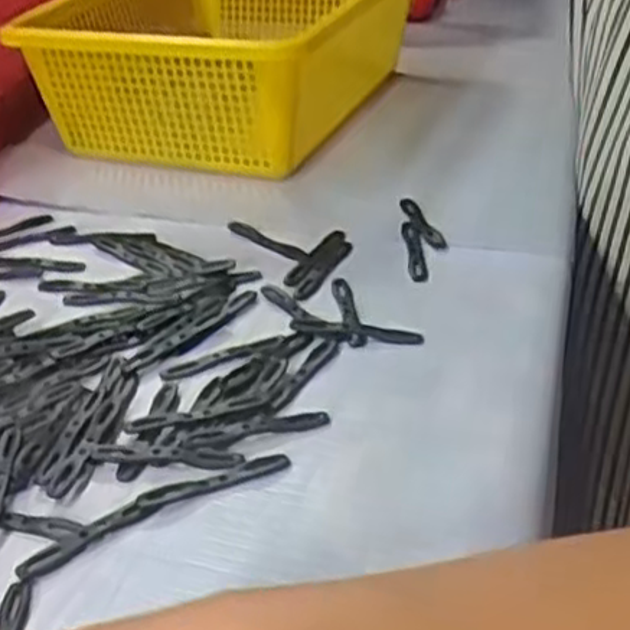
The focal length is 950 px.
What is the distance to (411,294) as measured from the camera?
0.54 meters

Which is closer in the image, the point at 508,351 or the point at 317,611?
the point at 317,611

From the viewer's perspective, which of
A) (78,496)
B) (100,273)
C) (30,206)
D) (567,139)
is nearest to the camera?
(78,496)

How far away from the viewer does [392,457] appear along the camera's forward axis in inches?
16.42

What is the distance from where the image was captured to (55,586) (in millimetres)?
364

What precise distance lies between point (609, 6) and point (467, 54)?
0.29 m

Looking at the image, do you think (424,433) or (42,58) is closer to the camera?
(424,433)

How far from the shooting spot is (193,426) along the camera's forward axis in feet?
1.44

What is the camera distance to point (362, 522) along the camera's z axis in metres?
0.39

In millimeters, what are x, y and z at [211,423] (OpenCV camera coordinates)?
(-48, 50, 439)

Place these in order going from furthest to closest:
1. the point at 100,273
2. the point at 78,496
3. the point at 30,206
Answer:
the point at 30,206 → the point at 100,273 → the point at 78,496

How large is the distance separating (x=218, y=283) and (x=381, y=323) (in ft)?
0.34

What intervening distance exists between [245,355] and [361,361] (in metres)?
0.06

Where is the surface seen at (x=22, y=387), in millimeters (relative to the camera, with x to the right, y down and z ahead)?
(-145, 36, 466)

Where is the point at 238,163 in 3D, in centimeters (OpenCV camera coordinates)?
(-5.5, -10.7, 68.3)

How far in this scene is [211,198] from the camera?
25.82 inches

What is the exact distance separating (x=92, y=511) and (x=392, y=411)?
14.5 cm

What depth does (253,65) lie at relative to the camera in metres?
0.61

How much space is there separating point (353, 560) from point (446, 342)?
14.6 centimetres

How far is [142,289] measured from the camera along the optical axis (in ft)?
1.81

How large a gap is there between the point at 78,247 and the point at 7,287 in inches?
2.23

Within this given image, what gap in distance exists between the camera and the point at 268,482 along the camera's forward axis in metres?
0.41

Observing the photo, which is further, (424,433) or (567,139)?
(567,139)
